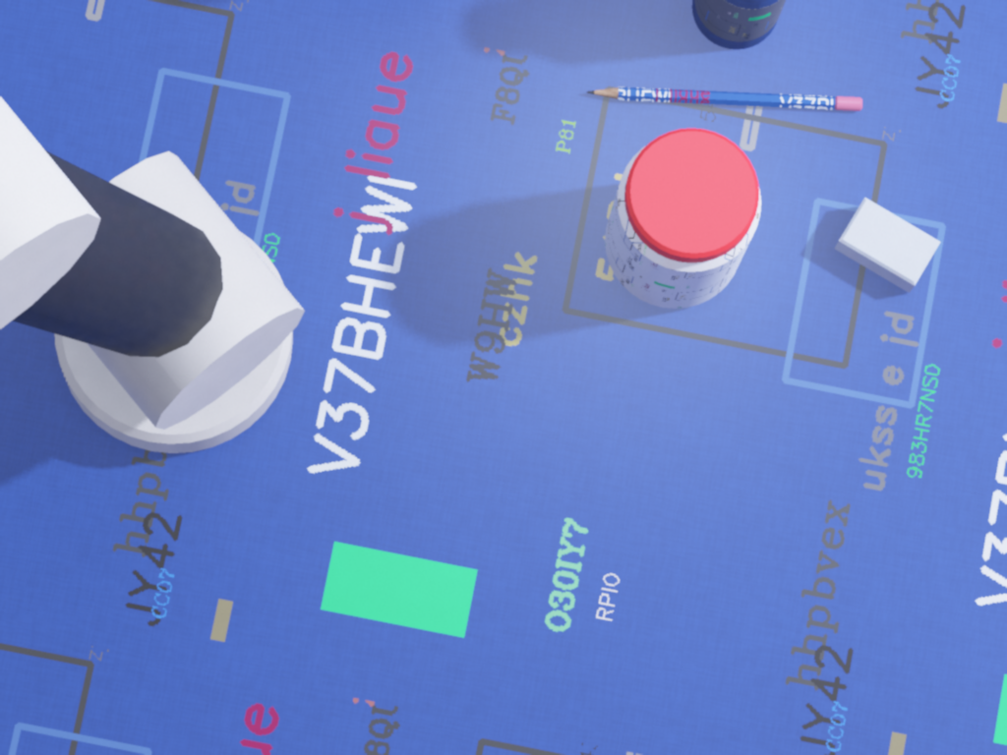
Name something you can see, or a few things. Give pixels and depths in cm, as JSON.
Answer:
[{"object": "pencil", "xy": [732, 98], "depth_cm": 196.6}]

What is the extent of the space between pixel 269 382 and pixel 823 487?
0.291 m

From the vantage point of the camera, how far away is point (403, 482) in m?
1.925

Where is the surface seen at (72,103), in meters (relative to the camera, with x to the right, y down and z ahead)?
(-0.225, -0.143, 1.956)

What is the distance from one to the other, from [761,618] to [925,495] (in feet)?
0.353

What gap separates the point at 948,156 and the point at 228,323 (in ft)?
1.393

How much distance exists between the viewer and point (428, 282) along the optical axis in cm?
194.6

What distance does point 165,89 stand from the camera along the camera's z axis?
1.960m

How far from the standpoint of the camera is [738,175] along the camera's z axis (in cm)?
185.0

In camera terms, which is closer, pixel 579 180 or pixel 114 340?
pixel 114 340

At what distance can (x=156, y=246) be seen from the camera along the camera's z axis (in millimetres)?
1636

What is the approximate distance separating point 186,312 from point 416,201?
264 millimetres

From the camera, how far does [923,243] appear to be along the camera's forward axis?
1.942m

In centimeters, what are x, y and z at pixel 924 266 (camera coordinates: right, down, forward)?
(21.8, -5.7, 194.0)

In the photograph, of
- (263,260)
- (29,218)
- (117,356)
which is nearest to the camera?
(29,218)

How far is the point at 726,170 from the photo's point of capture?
185.0 centimetres

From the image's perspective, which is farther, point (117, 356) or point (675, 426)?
point (675, 426)

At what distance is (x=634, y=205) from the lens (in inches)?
72.62
